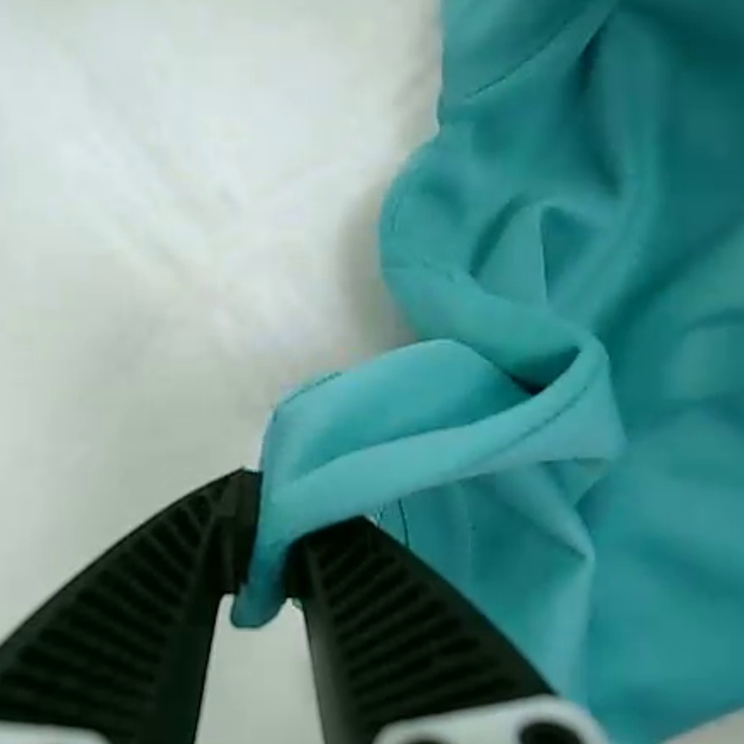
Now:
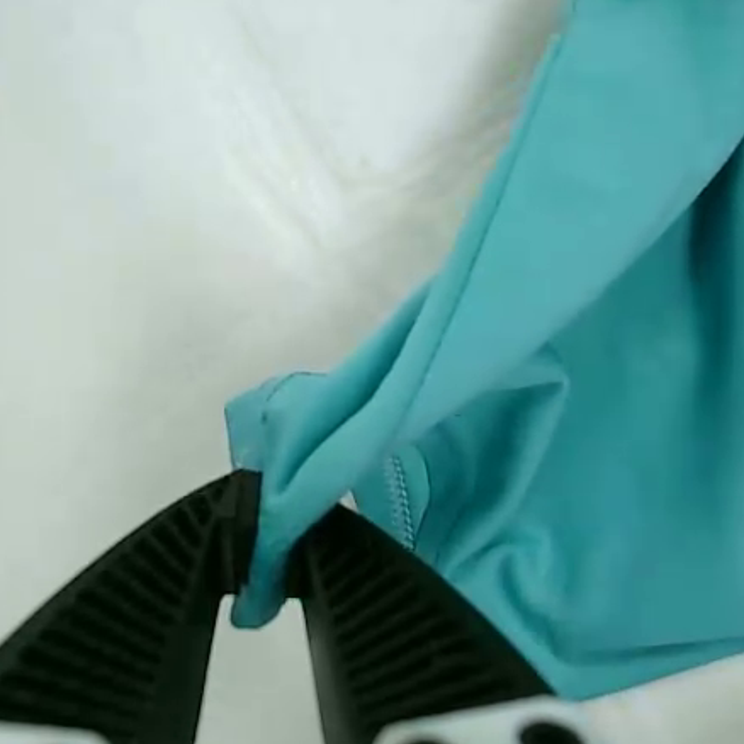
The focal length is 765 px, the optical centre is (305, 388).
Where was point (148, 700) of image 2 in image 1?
on the gripper
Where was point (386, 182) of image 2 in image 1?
[249, 212]
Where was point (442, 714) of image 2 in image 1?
on the gripper
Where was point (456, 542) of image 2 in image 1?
hidden
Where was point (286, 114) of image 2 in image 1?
[142, 150]
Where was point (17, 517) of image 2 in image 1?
out of view
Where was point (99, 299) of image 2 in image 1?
out of view
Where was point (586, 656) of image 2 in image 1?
hidden
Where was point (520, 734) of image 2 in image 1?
on the gripper
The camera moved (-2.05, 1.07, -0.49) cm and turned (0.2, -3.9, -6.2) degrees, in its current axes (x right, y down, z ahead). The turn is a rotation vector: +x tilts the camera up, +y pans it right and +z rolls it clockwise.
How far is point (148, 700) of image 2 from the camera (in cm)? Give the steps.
Match in image 1: it moves with the camera, so can't triangulate
Depth by eye ≈ 8.3 cm
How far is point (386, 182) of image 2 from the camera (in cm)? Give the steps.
Match in image 1: (249, 212)
Lens distortion: small
Without the rotation = (249, 212) rotated by (-0.2, 3.9, 6.2) degrees = (320, 213)
Disparity in x = 320 - 386 = -66 px
Pixels from centre = 320 - 305 = 15 px
Depth = (focal length × move right - pixels from centre × move ahead) / disparity = (765 × (-2.05) - 15 × (-0.49)) / (-66) = (-1568.25 - (-7.35)) / (-66) = -1560.9 / (-66) = 23.7 cm
